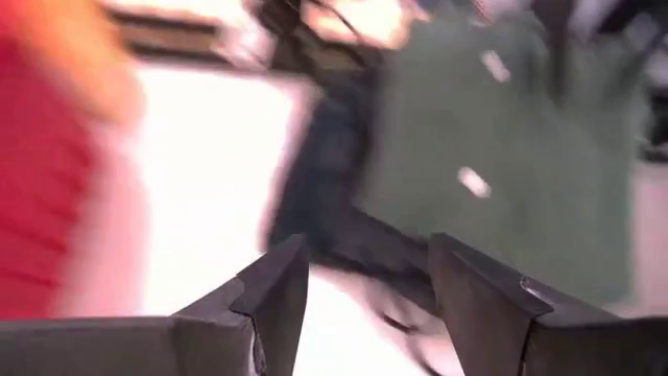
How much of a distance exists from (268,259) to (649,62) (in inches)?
11.51

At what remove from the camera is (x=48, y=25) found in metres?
0.283

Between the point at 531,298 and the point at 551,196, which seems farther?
the point at 551,196

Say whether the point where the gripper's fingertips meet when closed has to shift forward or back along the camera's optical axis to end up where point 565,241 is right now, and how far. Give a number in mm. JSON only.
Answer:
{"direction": "forward", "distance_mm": 126}

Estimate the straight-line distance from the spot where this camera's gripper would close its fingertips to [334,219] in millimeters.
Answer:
206

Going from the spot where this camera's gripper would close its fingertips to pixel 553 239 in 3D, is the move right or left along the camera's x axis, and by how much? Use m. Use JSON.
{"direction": "right", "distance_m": 0.143}

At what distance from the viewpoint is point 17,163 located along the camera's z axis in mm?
241

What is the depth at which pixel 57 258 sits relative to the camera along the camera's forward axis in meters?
0.299

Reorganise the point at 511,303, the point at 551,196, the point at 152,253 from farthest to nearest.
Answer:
the point at 152,253 → the point at 551,196 → the point at 511,303

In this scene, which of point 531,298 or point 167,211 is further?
point 167,211

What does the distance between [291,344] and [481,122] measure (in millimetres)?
230

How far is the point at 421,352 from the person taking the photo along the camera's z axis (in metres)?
0.332

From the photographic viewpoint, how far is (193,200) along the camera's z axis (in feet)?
1.228

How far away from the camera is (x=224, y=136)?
41.4cm

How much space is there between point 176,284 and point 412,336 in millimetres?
241

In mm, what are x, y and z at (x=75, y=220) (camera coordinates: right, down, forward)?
(-252, 28, 323)

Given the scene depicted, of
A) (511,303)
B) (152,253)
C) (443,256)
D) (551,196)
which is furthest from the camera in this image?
(152,253)

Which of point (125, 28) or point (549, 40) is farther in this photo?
point (125, 28)

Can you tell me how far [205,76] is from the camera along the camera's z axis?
451 mm

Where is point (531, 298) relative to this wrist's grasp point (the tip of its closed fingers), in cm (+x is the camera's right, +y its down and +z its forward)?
(2.7, 0.1, -4.5)

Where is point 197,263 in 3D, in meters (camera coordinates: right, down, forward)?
(-0.143, 0.074, 0.346)

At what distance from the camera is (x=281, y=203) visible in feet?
1.158

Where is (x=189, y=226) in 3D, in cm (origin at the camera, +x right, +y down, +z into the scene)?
(-15.8, 3.7, 36.2)

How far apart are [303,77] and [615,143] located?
350 millimetres

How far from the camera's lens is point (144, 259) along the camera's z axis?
342 mm

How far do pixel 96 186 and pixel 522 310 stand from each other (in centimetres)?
41.5

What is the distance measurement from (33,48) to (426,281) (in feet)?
1.190
